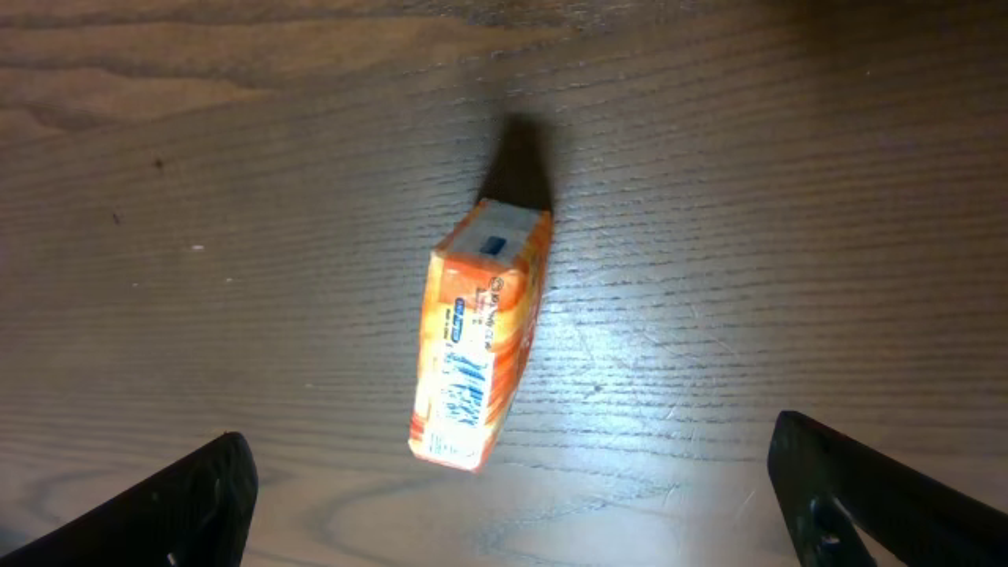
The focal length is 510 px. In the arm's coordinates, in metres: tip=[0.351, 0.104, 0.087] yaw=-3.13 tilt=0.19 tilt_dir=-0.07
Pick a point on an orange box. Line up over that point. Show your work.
Orange box: at (489, 260)
Spot straight below the gripper: (548, 288)
Offset right in the picture ≈ -0.013 m
Offset up in the picture ≈ 0.022 m
Picture right, in the arm's axes = (cos(yaw), sin(yaw)) = (cos(-3.13), sin(-3.13)) = (-1.000, -0.012)
Picture up, in the arm's axes = (-sin(yaw), cos(yaw)) = (0.012, -1.000)
Move = offset right × picture right + offset up × picture up = -0.013 × (-1.000, -0.012) + 0.022 × (0.012, -1.000) = (0.013, -0.022) m
New position = tip + move = (0.351, 0.104) + (0.013, -0.022) = (0.364, 0.082) m
Length of the move = √(0.013² + (-0.022)²) = 0.026 m
Already lined up (within 0.02 m)? 0.026 ≥ 0.02, so no
